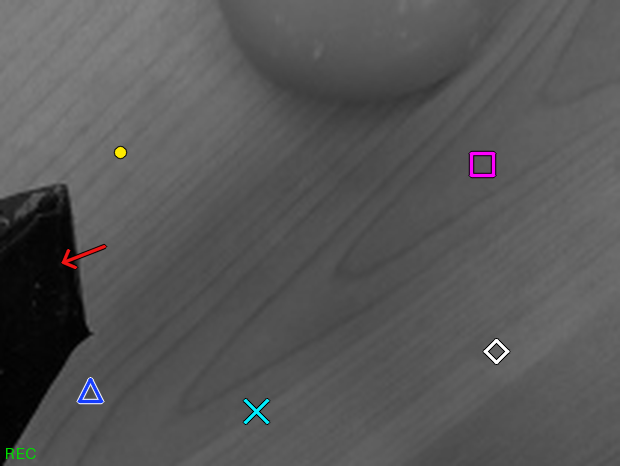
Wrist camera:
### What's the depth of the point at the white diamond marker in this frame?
~149 mm

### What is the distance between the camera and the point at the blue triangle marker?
~155 mm

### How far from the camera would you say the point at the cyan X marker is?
~155 mm

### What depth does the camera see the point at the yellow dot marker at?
~141 mm

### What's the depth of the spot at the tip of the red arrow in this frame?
~87 mm

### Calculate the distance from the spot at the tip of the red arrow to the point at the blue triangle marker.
~77 mm

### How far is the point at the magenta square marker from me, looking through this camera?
~140 mm

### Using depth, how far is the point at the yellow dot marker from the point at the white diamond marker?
~96 mm

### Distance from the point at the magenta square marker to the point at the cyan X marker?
~77 mm

